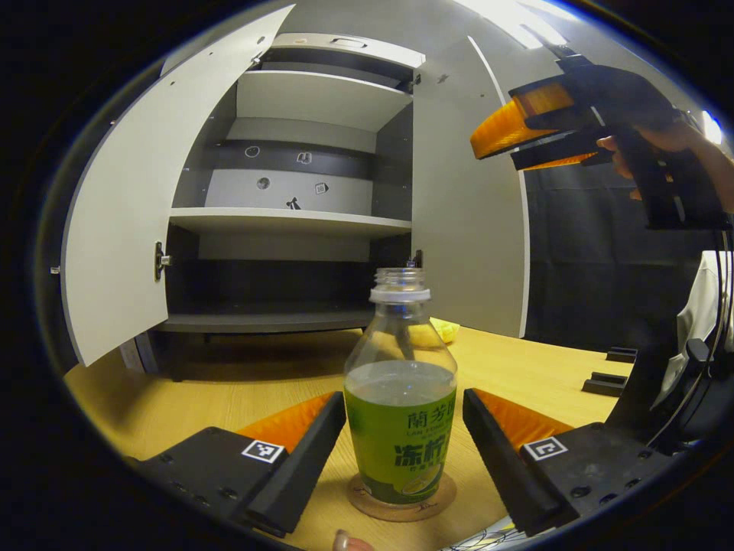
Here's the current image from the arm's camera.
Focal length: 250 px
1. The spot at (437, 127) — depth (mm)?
397 millimeters
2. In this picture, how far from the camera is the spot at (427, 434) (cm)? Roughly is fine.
10 centimeters
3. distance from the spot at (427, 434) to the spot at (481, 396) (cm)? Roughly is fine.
5 centimeters
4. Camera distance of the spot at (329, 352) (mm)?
588 millimeters
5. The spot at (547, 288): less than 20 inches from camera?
Nope
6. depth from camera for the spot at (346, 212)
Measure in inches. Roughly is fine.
29 inches
